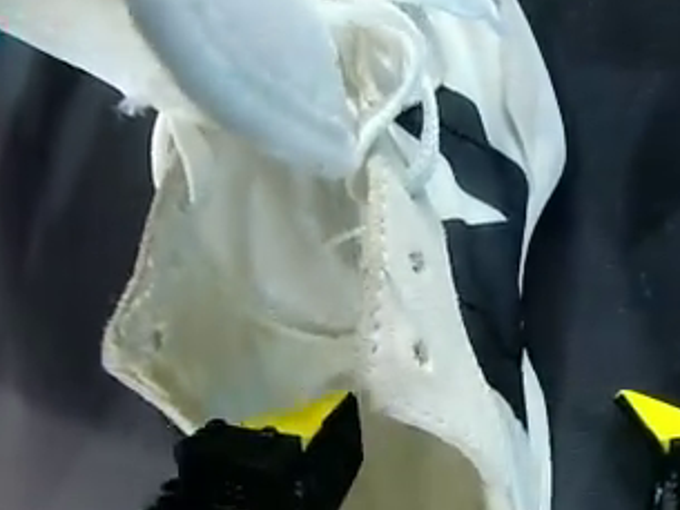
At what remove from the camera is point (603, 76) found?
0.484ft

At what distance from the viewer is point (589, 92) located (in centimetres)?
15.0

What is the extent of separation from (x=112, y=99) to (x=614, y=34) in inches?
10.99

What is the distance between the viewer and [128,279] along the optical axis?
0.26 metres

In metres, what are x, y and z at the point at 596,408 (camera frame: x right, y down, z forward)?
(0.094, 0.062, 0.154)

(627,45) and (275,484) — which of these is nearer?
(275,484)

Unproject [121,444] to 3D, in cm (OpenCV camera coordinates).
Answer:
(-15.6, 12.4, 27.5)

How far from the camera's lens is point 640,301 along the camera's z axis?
14.6 cm

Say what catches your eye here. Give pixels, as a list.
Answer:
- shoe (299, 234)

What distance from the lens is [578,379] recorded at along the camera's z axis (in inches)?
6.18

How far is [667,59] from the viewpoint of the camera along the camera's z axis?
0.14 m

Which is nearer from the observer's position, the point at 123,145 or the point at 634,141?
the point at 634,141

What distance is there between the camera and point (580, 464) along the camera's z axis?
0.16 metres

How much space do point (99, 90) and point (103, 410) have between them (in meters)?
0.20

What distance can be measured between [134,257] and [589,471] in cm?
25.0

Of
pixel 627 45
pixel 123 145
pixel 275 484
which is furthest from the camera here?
pixel 123 145

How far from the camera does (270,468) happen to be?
78 millimetres

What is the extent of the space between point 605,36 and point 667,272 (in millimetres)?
97
